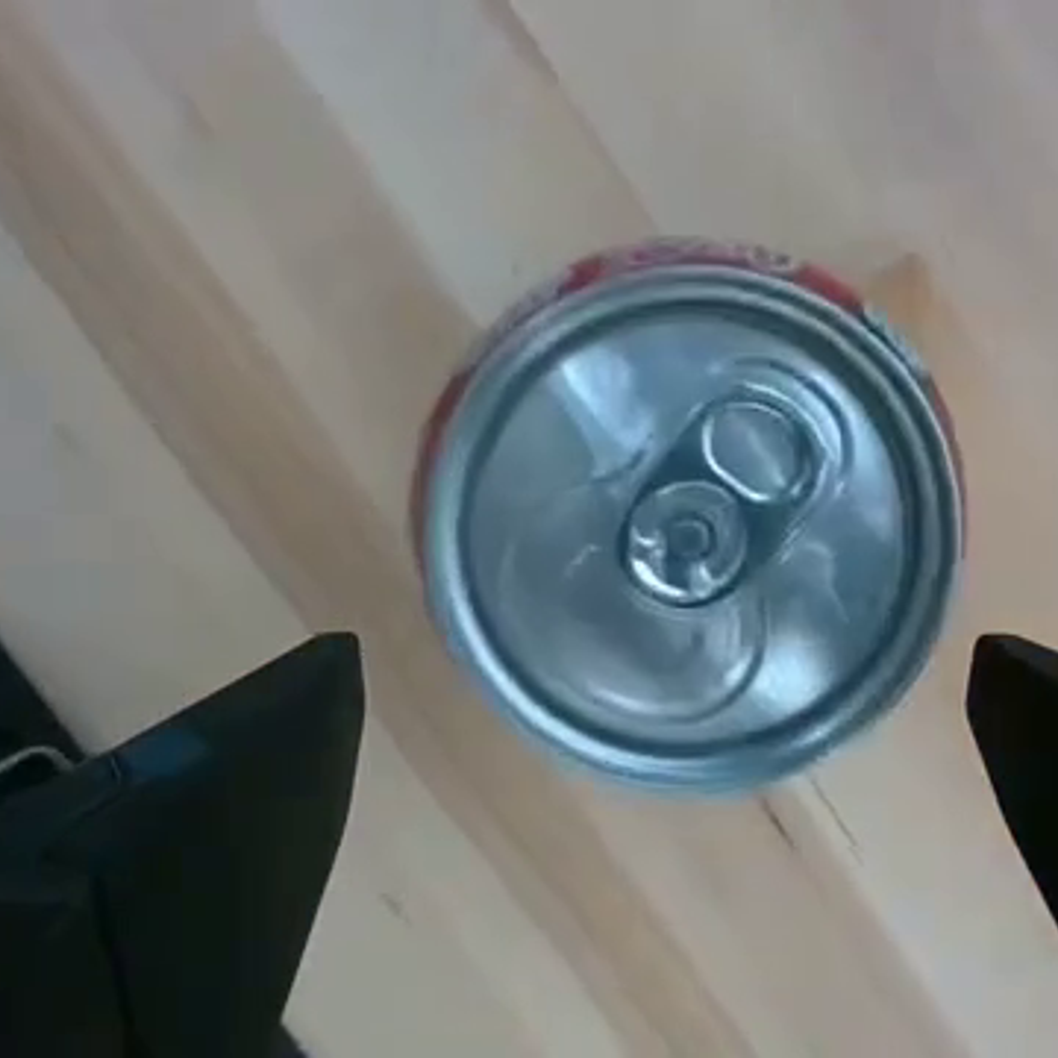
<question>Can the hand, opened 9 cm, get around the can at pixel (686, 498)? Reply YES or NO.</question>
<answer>YES.</answer>
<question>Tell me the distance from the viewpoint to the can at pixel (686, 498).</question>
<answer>About 9.7 cm.</answer>
